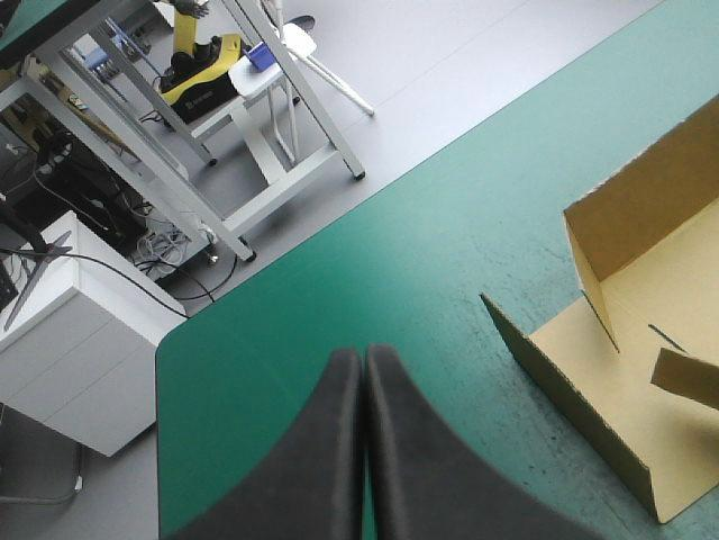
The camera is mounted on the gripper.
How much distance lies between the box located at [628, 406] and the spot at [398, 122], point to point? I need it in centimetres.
It comes to 180 cm.
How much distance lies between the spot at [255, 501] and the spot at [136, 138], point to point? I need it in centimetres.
It comes to 168 cm.
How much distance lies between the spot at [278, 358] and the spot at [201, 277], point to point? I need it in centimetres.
It comes to 151 cm.
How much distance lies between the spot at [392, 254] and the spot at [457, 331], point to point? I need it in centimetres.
It comes to 14 cm.
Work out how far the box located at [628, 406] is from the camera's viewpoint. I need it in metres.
I'd say 0.43 m.
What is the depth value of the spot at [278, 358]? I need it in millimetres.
About 633 mm from the camera.
